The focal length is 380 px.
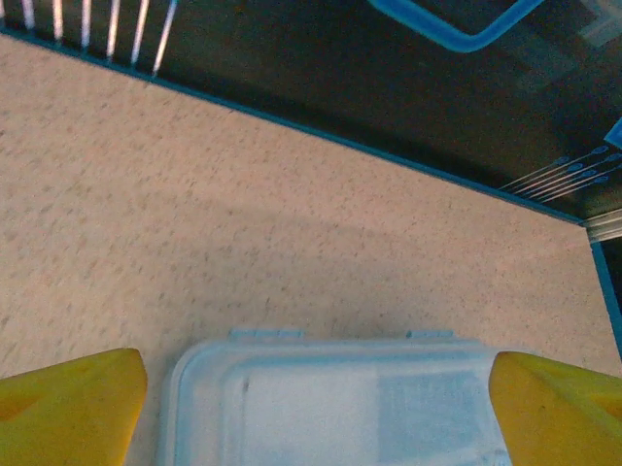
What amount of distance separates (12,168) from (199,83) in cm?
17.2

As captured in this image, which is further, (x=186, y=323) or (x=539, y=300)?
(x=539, y=300)

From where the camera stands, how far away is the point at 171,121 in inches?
12.81

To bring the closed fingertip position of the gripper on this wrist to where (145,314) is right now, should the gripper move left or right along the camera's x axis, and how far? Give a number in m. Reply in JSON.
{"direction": "left", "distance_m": 0.120}

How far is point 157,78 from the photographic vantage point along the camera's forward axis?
0.337 metres

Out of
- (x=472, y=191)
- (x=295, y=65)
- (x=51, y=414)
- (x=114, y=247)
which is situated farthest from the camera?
(x=472, y=191)

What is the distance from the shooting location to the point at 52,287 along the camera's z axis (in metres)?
0.246

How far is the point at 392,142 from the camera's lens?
0.462 metres

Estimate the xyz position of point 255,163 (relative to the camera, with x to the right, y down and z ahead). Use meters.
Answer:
(-0.052, -0.065, 0.356)

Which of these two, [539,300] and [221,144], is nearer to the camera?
[221,144]

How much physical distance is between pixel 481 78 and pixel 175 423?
1.285 feet

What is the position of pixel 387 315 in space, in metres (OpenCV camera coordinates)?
(0.077, 0.084, 0.383)

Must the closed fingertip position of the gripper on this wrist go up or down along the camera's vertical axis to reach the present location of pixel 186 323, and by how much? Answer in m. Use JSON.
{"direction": "down", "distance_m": 0.034}

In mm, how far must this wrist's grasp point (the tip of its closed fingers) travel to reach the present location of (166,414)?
213

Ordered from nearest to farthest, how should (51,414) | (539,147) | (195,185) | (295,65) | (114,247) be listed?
(51,414)
(114,247)
(195,185)
(295,65)
(539,147)

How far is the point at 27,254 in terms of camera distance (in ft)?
0.802

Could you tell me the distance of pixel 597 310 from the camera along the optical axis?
0.611m

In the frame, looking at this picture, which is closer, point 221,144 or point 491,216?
point 221,144

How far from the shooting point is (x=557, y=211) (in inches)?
25.86

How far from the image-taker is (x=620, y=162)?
0.518 meters

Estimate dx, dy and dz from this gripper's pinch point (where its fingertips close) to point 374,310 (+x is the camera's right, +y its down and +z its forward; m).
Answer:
(0.062, 0.043, 0.283)

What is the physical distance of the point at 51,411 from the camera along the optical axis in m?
0.063

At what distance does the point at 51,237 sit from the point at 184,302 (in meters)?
0.100

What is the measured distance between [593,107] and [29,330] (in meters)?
0.549

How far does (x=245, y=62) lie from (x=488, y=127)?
11.17 inches

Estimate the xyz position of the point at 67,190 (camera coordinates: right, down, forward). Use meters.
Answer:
(-0.174, -0.030, 0.268)

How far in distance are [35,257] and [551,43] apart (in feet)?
1.429
